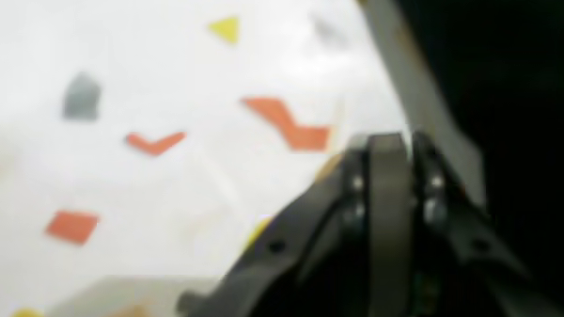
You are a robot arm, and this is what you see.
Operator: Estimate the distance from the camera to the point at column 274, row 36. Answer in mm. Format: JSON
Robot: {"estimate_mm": 116}
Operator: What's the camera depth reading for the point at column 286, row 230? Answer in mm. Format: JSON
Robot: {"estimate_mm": 90}
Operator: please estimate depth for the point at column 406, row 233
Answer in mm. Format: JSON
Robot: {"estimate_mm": 93}
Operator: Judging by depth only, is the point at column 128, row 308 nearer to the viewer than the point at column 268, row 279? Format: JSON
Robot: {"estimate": false}
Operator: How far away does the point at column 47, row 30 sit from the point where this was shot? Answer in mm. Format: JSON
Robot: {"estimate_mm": 114}
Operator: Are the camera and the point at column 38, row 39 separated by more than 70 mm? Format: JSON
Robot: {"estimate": true}
